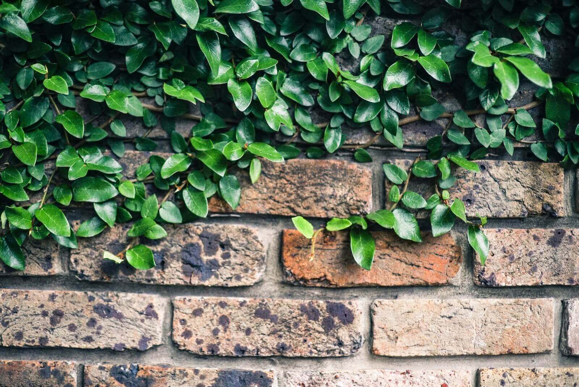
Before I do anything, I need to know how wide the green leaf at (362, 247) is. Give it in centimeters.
2.7
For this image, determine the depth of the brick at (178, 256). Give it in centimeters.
57.2
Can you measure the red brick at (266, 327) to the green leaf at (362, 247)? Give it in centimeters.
14.2
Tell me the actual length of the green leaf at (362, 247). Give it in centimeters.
4.8
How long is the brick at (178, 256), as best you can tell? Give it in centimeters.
22.2
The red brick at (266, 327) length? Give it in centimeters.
21.2
